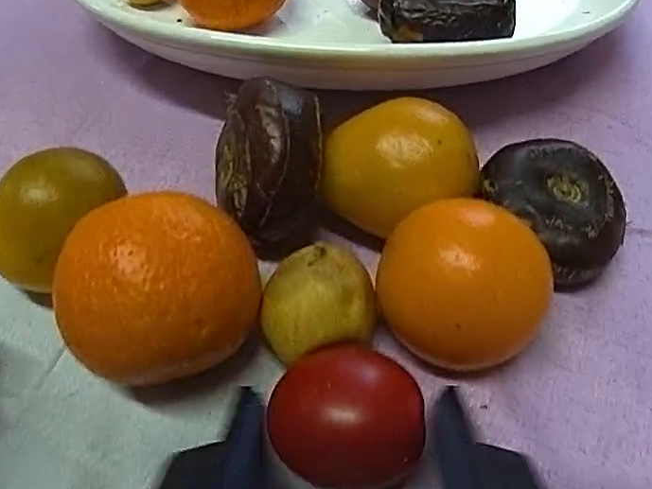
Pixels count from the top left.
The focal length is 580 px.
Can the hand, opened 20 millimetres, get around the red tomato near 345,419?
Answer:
no
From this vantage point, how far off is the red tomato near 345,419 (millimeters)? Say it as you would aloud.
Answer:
one hundred three millimetres
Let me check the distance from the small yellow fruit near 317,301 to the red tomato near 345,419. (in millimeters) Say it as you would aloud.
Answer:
twenty-six millimetres
